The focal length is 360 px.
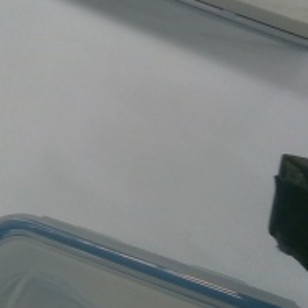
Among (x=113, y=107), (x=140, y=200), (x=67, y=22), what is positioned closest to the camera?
(x=140, y=200)

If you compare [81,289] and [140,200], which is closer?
[81,289]

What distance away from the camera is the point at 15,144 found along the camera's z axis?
19.8 centimetres

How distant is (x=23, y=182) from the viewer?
186 millimetres

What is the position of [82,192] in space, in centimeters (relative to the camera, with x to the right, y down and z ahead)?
(-3.8, 2.0, 18.4)

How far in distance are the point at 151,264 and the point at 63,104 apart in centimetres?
11.0

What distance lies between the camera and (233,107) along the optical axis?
0.218 meters

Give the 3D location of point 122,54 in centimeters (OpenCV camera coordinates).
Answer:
(-2.2, -6.7, 24.0)

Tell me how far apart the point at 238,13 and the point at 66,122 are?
13.7cm

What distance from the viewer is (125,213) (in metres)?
0.180

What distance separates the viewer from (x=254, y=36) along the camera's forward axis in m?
0.250

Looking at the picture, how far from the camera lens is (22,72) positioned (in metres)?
0.229

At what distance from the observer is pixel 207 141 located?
204 mm

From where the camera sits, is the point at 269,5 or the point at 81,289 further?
the point at 269,5

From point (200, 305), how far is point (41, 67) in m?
0.172

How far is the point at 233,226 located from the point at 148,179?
0.047m

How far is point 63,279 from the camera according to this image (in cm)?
16.1
